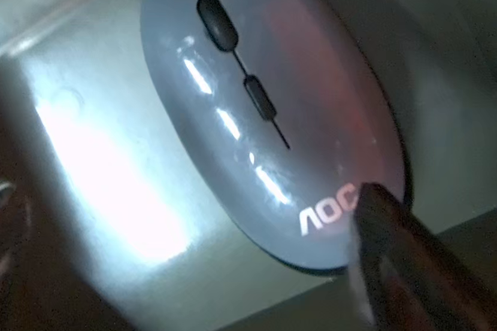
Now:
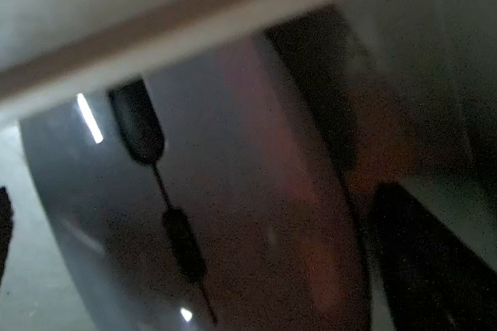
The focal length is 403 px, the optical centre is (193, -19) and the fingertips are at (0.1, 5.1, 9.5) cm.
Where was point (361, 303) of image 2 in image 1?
[396, 146]
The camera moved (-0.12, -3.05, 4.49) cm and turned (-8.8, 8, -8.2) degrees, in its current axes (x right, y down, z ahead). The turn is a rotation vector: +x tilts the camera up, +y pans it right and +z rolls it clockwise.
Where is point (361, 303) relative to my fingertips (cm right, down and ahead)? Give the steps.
Match in image 1: (396, 146)
Lens distortion: small
Without the rotation = (396, 146) rotated by (8.8, -8, 8.2) degrees = (303, 91)
Shift in y = 91 - 303 = -212 px
Pixels from centre = 91 - (-19) = 110 px
Depth = (focal length * move down - pixels from centre * move ahead) / shift = (403 * (-3.05) - 110 * 4.49) / (-212) = (-1229.15 - 493.9) / (-212) = -1723.05 / (-212) = 8.1 cm
Right of the camera ≈ 3.4 cm
Down from the camera ≈ 6.1 cm
Offset = (right, down, depth) - fingertips = (3.4, 6.1, 8.1) - (0.1, 5.1, 9.5) = (3.3, 1.0, -1.4) cm
Between the fingers? maybe
